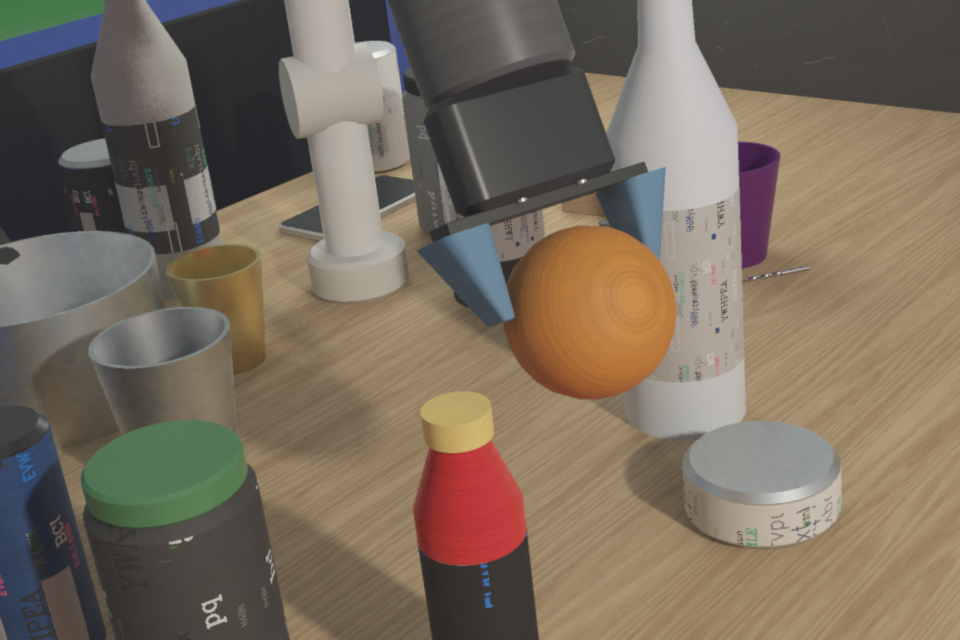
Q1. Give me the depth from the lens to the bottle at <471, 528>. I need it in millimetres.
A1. 572 millimetres

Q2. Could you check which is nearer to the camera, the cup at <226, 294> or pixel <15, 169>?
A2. the cup at <226, 294>

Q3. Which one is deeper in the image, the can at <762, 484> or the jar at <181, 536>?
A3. the can

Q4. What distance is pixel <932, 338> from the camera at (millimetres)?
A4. 923 millimetres

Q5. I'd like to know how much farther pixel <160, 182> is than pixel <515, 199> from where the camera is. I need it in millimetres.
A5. 496 millimetres

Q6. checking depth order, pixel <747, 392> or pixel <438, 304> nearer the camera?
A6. pixel <747, 392>

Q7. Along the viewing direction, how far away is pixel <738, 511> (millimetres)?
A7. 714 millimetres

